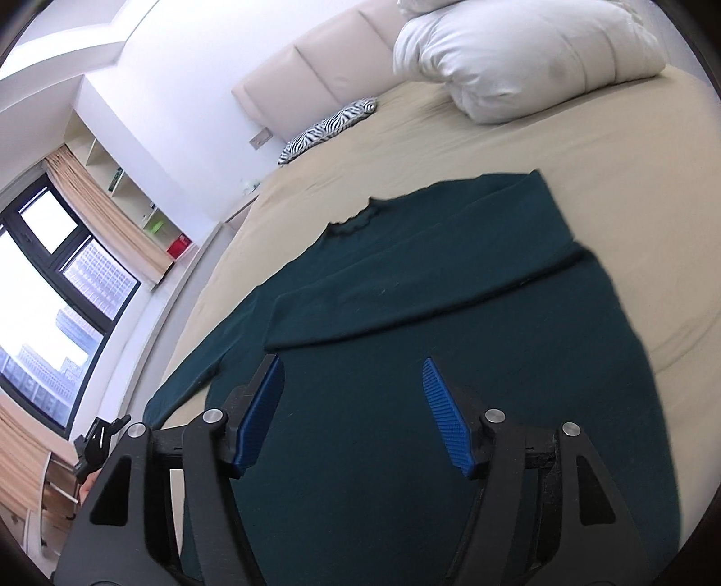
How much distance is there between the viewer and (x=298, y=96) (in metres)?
1.407

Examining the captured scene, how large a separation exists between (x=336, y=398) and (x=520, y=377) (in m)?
0.164

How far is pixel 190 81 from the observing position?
1366 millimetres

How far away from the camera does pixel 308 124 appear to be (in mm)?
1536

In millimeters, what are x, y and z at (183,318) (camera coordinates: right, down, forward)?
(-946, 147, 1361)

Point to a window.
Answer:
[49,279]

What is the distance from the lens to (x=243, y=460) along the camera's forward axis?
65 mm

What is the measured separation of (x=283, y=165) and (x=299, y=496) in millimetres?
1532

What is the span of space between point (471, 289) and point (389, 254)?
12.6cm

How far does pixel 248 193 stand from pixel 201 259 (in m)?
0.709

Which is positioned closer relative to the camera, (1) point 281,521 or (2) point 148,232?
(1) point 281,521

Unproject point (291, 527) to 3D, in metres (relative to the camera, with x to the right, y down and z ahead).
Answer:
(-0.054, 0.209, 0.179)

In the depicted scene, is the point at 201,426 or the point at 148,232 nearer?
the point at 201,426

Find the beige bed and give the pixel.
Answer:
(609, 148)

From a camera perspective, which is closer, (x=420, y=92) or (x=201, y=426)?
(x=201, y=426)

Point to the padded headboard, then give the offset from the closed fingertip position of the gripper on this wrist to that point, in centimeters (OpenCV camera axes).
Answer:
[315,57], offset (-22.1, -142.7, 109.1)

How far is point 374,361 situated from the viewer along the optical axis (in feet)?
0.839

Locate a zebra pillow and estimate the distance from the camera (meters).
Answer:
(329, 129), 1.241 meters

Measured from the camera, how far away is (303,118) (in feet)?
4.961

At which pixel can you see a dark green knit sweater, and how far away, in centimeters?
[451, 316], 23.8 centimeters

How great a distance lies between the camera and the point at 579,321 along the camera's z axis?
0.546 ft

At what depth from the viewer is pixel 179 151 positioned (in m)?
1.733
